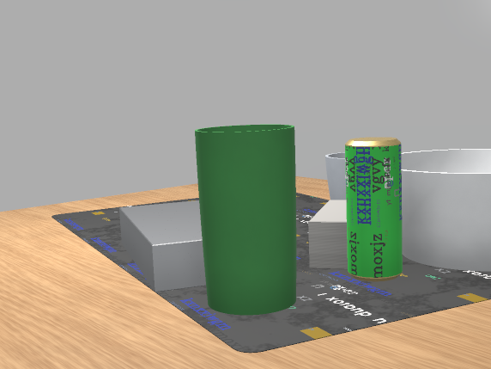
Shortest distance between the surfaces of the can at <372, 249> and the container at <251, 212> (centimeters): 6.9
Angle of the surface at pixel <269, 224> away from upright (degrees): 1
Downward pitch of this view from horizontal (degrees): 8
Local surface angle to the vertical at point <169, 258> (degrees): 0
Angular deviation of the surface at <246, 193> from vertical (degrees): 1
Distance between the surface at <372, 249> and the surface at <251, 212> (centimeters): 15.0
